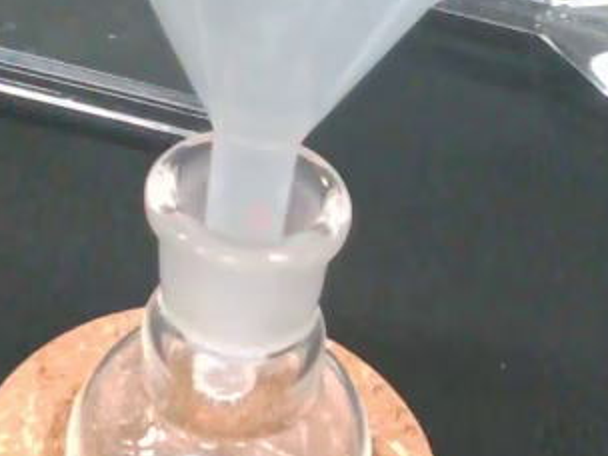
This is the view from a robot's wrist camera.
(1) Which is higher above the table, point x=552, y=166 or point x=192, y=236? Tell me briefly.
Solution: It's point x=192, y=236.
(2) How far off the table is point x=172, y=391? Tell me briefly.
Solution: Its height is 5.6 centimetres.
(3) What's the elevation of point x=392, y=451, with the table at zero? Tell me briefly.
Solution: It's 3.1 centimetres up.
